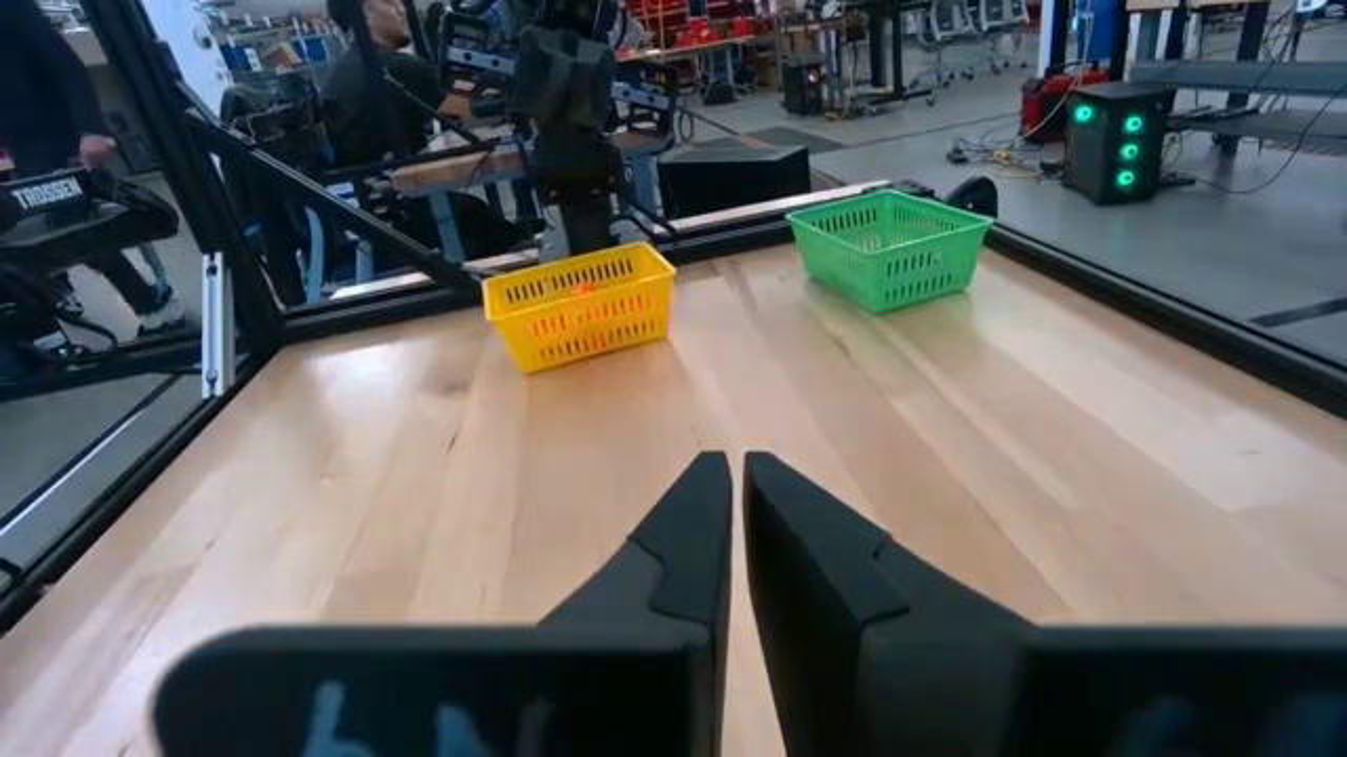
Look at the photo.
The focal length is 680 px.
In reality, the yellow tray near 577,308 is 14 centimeters wide.
The estimated distance from the yellow tray near 577,308 to the green tray near 914,249 is 26 centimeters.
Judging by eye, the green tray near 914,249 is 52 centimeters from the camera.
